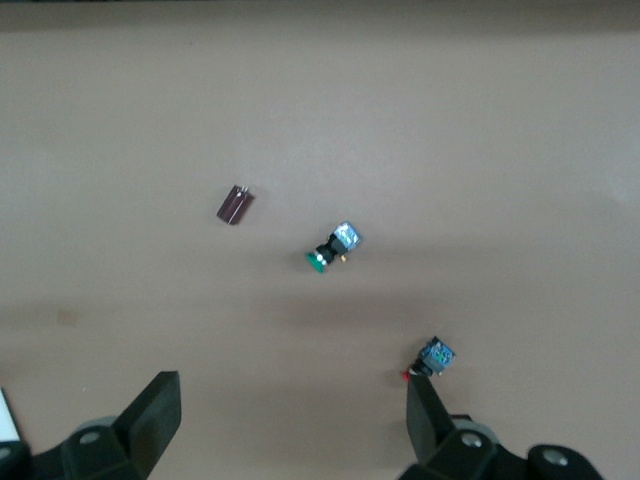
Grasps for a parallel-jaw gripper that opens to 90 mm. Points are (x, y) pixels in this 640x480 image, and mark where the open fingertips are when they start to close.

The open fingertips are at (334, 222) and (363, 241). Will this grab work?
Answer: Yes

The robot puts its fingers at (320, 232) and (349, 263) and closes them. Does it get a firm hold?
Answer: Yes

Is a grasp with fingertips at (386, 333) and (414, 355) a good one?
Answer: No

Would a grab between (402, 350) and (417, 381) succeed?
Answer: No

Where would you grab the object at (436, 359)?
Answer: [[420, 334], [451, 367]]

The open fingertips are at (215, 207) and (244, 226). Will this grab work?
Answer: Yes

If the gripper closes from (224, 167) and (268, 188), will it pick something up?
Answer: No

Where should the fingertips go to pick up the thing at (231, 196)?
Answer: [[222, 196], [251, 215]]

